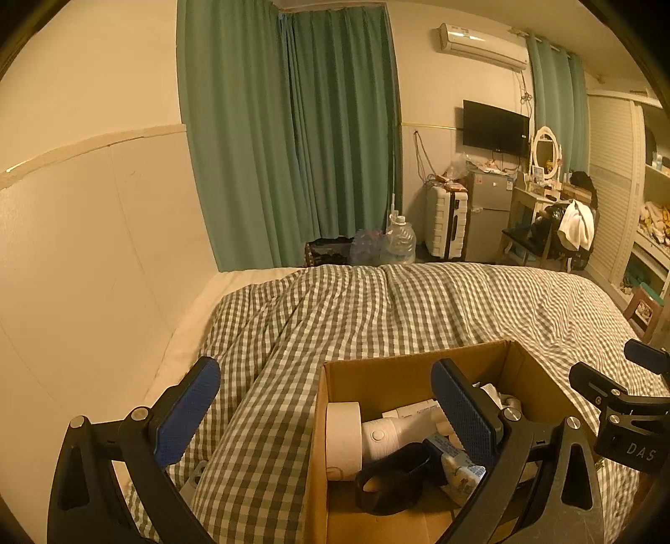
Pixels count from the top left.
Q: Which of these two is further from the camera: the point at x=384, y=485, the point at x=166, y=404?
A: The point at x=384, y=485.
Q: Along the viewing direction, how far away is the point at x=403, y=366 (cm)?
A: 23 cm.
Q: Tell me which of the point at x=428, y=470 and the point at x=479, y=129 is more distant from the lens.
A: The point at x=479, y=129.
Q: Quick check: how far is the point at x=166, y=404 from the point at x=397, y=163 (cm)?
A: 239 cm.
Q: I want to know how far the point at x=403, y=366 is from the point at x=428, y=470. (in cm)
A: 11 cm.
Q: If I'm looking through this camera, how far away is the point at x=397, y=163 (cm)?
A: 206 cm.
